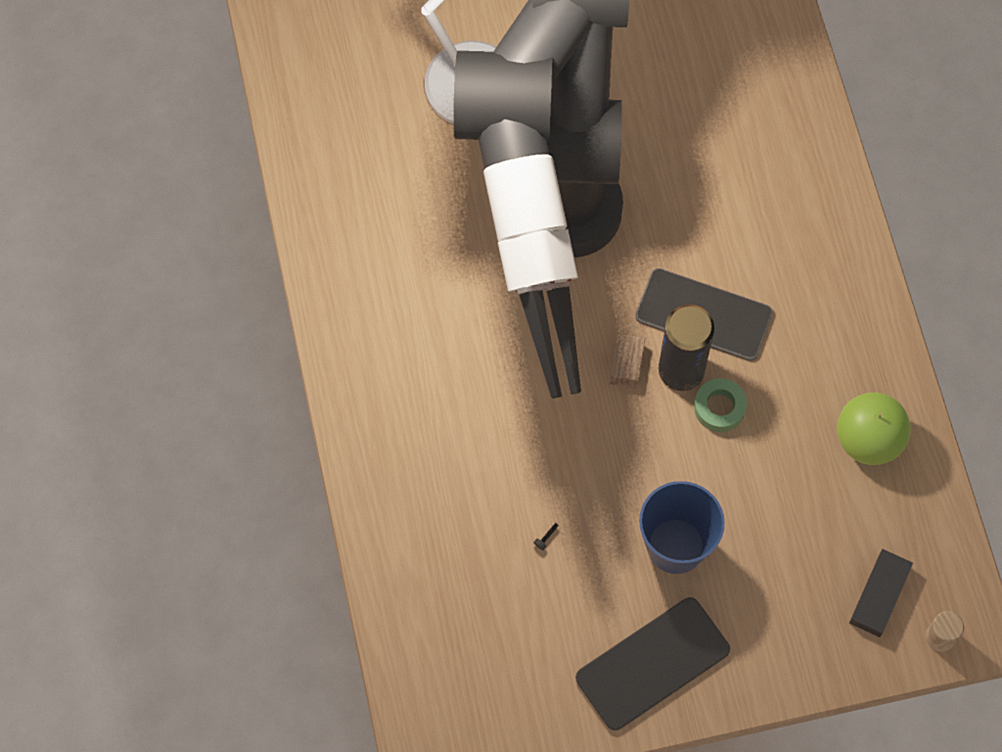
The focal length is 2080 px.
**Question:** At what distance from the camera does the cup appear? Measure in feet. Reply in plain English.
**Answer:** The z-distance from the camera to the cup is 8 feet.

